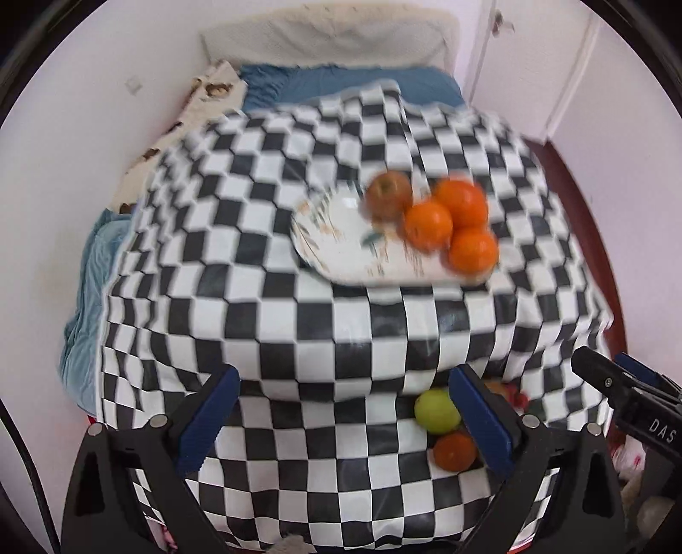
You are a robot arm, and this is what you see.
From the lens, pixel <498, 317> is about 26.3 cm away.
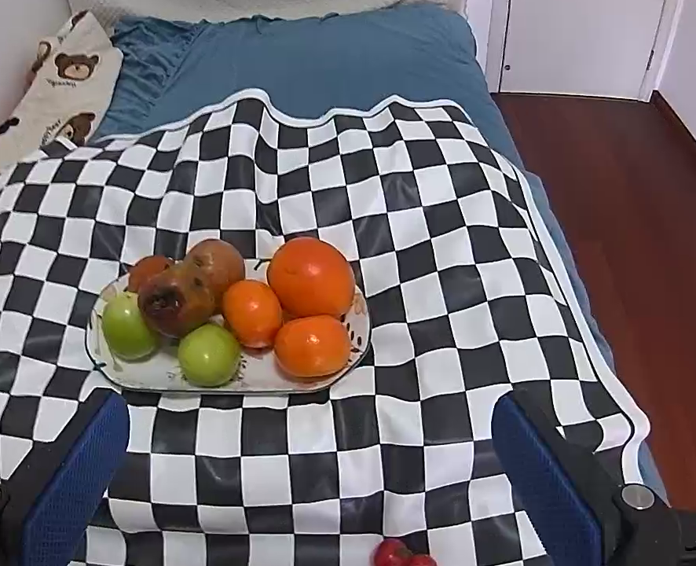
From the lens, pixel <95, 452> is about 9.1 cm away.
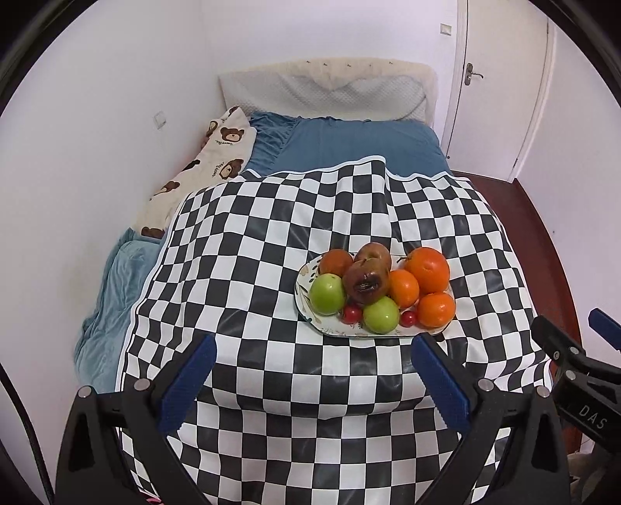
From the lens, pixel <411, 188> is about 47.8 cm away.
